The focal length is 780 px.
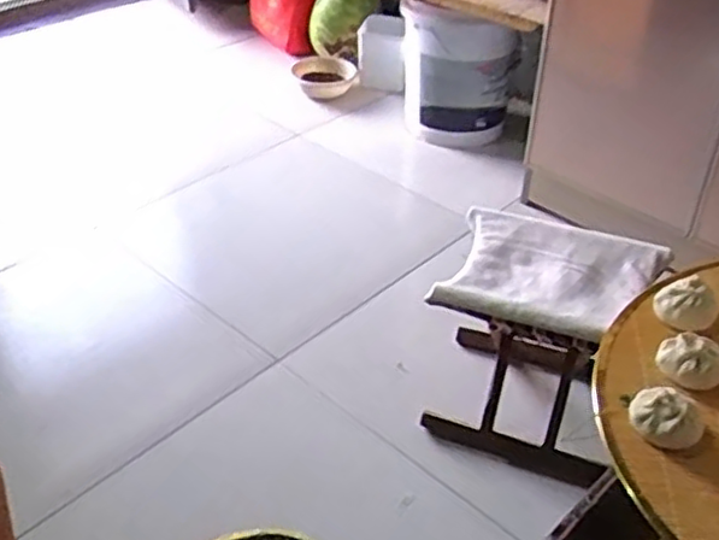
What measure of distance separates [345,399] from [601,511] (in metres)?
0.769

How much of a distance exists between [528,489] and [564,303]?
316 mm

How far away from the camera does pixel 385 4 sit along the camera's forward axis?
240.3cm

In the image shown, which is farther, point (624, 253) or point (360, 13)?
point (360, 13)

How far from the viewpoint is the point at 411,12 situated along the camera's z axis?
7.043 feet

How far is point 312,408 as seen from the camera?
139.2 cm

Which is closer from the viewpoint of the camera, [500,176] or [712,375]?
[712,375]

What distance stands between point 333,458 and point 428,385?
224 mm

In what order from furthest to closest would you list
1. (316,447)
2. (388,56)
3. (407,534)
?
(388,56) > (316,447) > (407,534)

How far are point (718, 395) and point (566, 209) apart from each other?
3.791ft

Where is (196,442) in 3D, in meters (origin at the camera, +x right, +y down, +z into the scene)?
(-0.291, 0.310, 1.408)

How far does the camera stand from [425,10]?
2.045 metres

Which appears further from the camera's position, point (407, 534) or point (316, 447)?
point (316, 447)

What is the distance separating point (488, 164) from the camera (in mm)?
2028

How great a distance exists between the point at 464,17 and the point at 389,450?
1.202 meters

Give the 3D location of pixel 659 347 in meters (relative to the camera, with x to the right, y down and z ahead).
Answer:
(0.307, 0.080, 0.787)

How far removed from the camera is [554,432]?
4.393 feet

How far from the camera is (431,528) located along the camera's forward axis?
118.5 centimetres

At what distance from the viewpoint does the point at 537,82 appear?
2121mm

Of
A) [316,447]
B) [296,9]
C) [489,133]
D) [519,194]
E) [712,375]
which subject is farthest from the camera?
[296,9]

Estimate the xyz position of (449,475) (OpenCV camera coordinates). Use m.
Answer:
(0.145, 0.329, 1.246)

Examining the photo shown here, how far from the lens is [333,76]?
254.1 centimetres

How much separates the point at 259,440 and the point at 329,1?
68.08 inches
